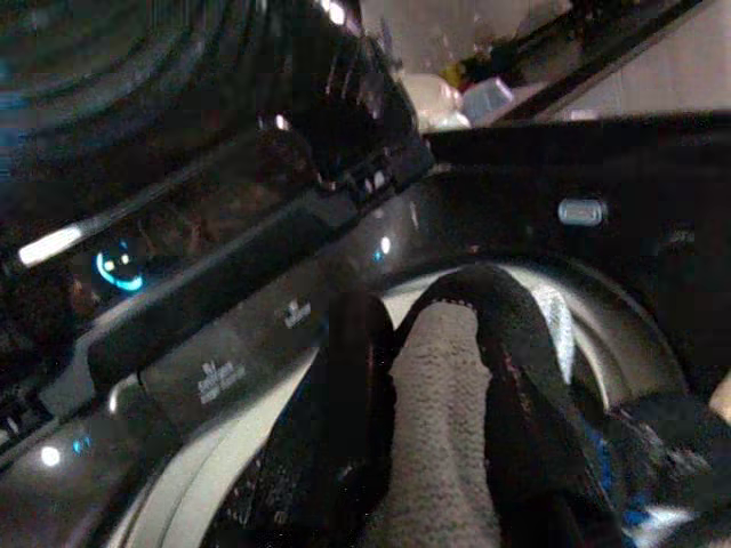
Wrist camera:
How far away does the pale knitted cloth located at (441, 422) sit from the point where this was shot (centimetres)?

It's about 6.0 cm away.

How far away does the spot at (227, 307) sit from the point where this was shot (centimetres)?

It's about 43.5 cm away.

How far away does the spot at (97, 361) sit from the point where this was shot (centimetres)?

It's about 39.5 cm away.

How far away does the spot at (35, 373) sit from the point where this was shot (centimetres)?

It's about 38.2 cm away.

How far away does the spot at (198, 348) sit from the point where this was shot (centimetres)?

It's about 43.1 cm away.

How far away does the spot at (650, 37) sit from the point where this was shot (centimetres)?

It's about 89.9 cm away.

